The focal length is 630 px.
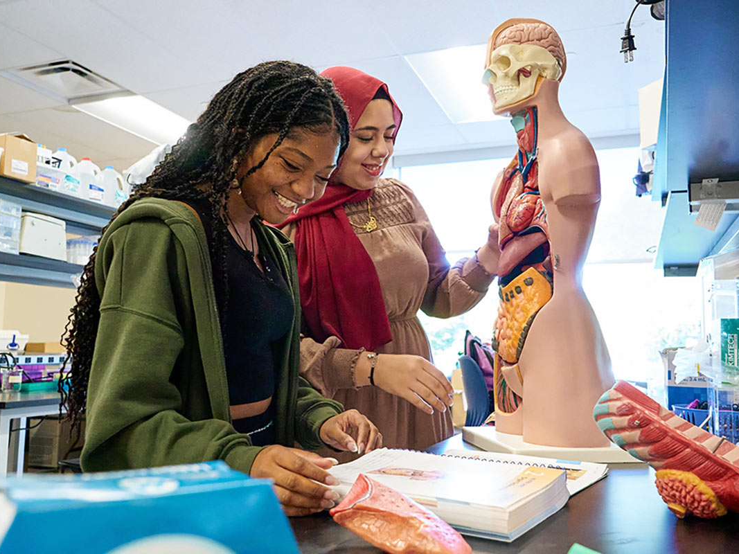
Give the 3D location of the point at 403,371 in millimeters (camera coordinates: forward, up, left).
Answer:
(1224, -184, -66)

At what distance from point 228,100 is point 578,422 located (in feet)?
2.96

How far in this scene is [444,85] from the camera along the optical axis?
4.44 metres

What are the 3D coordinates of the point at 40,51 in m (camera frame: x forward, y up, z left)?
(3.90, 1.38, 2.01)

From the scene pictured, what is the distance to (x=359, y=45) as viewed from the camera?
3870 millimetres

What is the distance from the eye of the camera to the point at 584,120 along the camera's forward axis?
497cm

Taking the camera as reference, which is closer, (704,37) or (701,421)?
(704,37)

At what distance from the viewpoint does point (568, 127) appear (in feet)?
4.51

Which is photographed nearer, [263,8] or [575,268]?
[575,268]

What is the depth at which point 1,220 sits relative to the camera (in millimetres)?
3312

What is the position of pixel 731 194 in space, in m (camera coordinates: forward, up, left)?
(1.36, 0.18, -0.79)

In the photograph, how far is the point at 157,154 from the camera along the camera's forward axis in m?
3.45

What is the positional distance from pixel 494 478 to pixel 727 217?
136 centimetres

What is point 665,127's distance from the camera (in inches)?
42.5

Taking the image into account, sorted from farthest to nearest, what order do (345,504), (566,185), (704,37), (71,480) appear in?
1. (566,185)
2. (704,37)
3. (345,504)
4. (71,480)

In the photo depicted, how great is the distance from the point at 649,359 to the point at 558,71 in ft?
13.0

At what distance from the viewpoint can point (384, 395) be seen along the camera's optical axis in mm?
1504

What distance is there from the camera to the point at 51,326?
6.98 metres

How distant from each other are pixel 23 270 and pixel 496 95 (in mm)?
3215

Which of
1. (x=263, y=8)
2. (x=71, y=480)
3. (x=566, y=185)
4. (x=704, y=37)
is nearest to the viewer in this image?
(x=71, y=480)

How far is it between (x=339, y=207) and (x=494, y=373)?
0.55 m

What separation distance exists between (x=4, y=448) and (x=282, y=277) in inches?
90.7

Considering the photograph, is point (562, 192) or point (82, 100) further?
point (82, 100)
